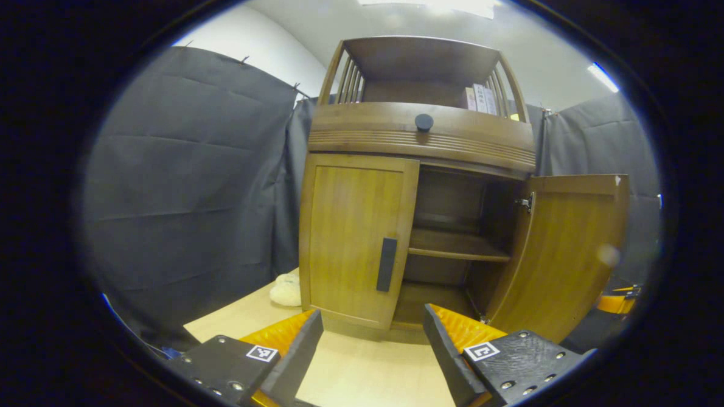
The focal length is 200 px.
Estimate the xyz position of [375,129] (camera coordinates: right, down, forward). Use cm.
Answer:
(3.2, -20.6, 44.3)

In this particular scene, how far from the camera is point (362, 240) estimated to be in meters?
0.464

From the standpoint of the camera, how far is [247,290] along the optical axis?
1005 mm

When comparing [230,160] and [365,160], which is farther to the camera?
[230,160]

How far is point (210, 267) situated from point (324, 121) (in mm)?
1077

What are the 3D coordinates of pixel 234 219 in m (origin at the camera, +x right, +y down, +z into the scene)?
(-0.765, 0.103, 0.985)

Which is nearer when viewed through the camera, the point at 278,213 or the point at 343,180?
the point at 343,180

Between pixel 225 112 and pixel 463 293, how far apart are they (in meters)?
1.654

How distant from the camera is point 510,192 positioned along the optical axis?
446mm

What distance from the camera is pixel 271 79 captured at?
1.075 metres

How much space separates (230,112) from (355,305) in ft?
4.338

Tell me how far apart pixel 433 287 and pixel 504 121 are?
75.5 cm

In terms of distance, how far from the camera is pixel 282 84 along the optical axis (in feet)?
3.891

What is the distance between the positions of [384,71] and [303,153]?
819 millimetres

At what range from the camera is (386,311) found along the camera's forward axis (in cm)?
46.0

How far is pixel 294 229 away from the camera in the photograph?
4.187ft

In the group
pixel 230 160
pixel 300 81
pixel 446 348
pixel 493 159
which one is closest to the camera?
pixel 446 348

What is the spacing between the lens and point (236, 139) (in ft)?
3.159

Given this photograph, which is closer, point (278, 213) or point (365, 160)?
point (365, 160)

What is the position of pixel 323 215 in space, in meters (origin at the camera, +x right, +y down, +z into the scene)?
(-0.098, 0.035, 0.485)

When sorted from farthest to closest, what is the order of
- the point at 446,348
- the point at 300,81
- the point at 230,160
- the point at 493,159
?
the point at 300,81 → the point at 230,160 → the point at 493,159 → the point at 446,348

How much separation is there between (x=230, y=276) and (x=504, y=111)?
1.611m

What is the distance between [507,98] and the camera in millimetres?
425
